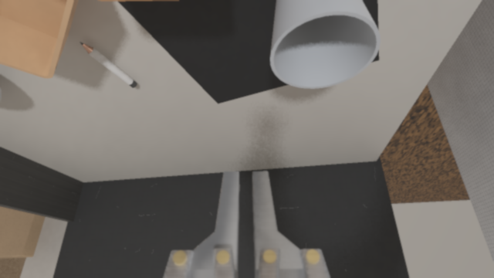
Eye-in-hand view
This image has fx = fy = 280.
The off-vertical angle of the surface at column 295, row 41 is 8°.
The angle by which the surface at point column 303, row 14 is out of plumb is 7°.
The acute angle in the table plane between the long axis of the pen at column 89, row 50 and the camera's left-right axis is 68°.
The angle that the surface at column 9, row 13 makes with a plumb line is 90°.
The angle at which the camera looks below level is 26°.
